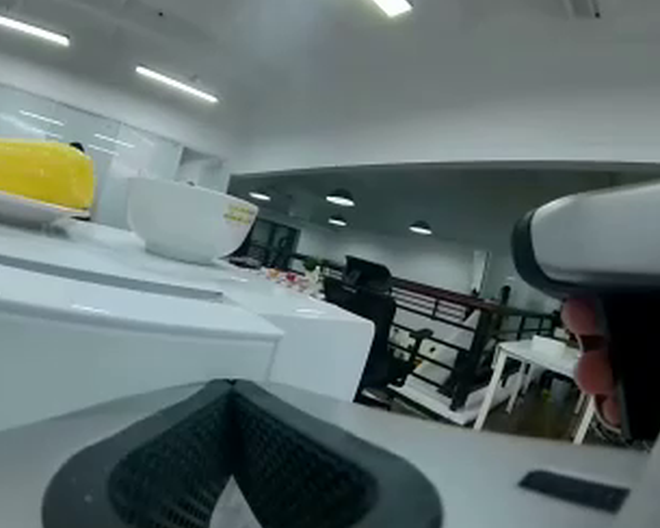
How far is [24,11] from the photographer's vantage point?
2.468 m

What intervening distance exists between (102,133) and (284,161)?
2.881 m

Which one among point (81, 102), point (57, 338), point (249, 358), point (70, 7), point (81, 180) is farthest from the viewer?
point (81, 102)

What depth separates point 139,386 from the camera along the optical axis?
9.8 cm

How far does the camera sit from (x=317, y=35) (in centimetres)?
354.6

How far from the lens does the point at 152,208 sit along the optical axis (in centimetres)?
17.2

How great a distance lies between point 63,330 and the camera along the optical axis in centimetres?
8.3

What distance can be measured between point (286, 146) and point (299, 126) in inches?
13.67

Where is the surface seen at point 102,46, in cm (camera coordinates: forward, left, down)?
(358.2, 337.4, -344.2)

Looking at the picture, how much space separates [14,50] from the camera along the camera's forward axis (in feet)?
8.778

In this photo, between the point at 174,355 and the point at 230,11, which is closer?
the point at 174,355

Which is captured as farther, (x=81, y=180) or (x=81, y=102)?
(x=81, y=102)

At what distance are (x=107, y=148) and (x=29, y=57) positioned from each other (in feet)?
6.411

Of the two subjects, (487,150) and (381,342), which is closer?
(381,342)

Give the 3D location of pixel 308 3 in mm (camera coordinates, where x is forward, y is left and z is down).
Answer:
(3000, 72, -2855)

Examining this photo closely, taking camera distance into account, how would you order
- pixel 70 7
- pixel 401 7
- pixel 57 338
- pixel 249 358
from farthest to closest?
pixel 70 7 → pixel 401 7 → pixel 249 358 → pixel 57 338

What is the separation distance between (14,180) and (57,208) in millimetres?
39

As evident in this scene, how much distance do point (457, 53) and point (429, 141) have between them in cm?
95.1

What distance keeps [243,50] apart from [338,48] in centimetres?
141.2

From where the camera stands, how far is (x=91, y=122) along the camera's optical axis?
12.286 feet

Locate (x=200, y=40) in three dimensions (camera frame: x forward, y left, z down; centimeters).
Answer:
(377.1, 169.9, -323.6)

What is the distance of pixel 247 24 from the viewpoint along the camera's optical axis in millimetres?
3432

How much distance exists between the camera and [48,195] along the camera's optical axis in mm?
141
